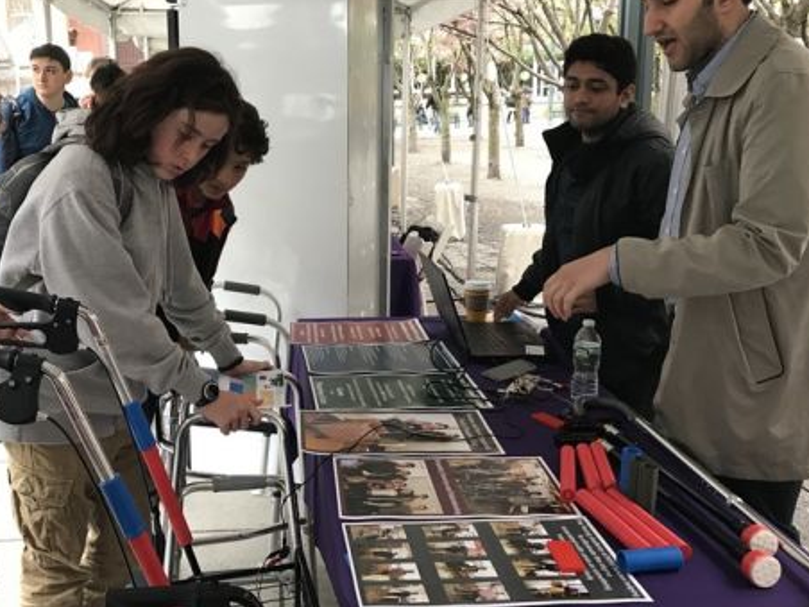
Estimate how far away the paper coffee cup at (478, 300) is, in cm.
291.2
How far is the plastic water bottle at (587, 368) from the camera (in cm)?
211.1
